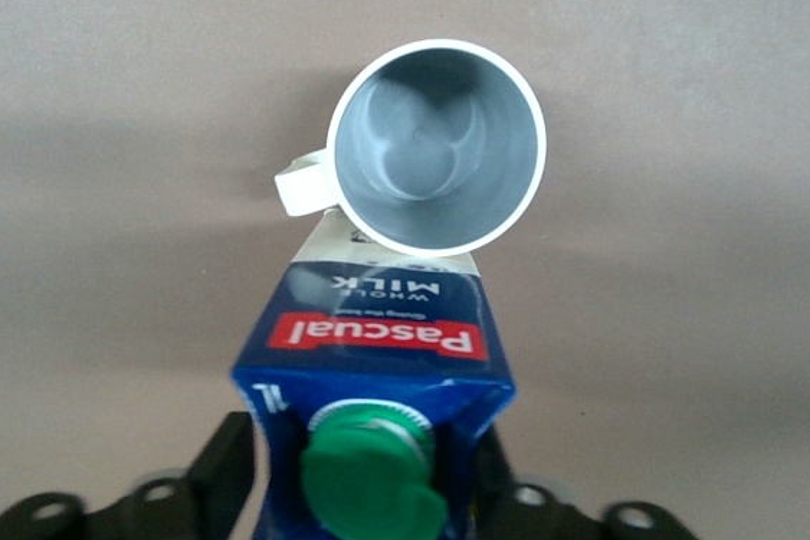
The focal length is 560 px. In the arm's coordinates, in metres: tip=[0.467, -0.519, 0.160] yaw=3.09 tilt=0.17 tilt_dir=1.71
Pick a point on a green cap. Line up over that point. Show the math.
Green cap: pixel (366, 462)
Spot straight below the gripper: (359, 460)
Offset right in the image ≈ 0.004 m
Offset up in the image ≈ 0.024 m
Image right, in the arm's axes = (cos(yaw), sin(yaw)) = (cos(3.09), sin(3.09)) = (-0.999, 0.052)
Image up, in the arm's axes = (-sin(yaw), cos(yaw)) = (-0.052, -0.999)
Move = offset right × image right + offset up × image up = 0.004 × (-0.999, 0.052) + 0.024 × (-0.052, -0.999) = (-0.005, -0.024) m
Target = tip + move = (0.467, -0.519) + (-0.005, -0.024) = (0.462, -0.543) m
Distance to move = √((-0.005)² + (-0.024)²) = 0.025 m
Lined up to begin with (within 0.02 m)? 0.025 ≥ 0.02, so no
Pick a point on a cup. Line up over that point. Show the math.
Cup: pixel (433, 157)
Spot straight below the gripper: (359, 460)
Offset right in the image ≈ 0.038 m
Offset up in the image ≈ 0.074 m
Image right, in the arm's axes = (cos(yaw), sin(yaw)) = (cos(3.09), sin(3.09)) = (-0.999, 0.052)
Image up, in the arm's axes = (-sin(yaw), cos(yaw)) = (-0.052, -0.999)
Move = offset right × image right + offset up × image up = 0.038 × (-0.999, 0.052) + 0.074 × (-0.052, -0.999) = (-0.042, -0.072) m
Target = tip + move = (0.467, -0.519) + (-0.042, -0.072) = (0.425, -0.591) m
Distance to move = √((-0.042)² + (-0.072)²) = 0.083 m
Lined up to begin with (within 0.02 m)? 0.083 ≥ 0.02, so no
